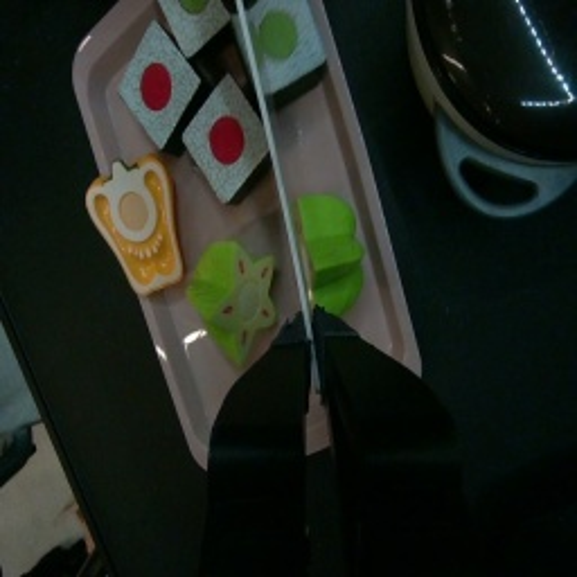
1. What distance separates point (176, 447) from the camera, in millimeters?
275 mm.
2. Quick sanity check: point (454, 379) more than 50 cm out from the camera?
Nope.
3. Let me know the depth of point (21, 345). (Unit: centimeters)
30.9 cm.
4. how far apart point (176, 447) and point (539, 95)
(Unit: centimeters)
27.4 cm.
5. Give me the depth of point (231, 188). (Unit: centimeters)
21.5 cm.
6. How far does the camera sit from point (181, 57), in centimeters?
21.9 cm.
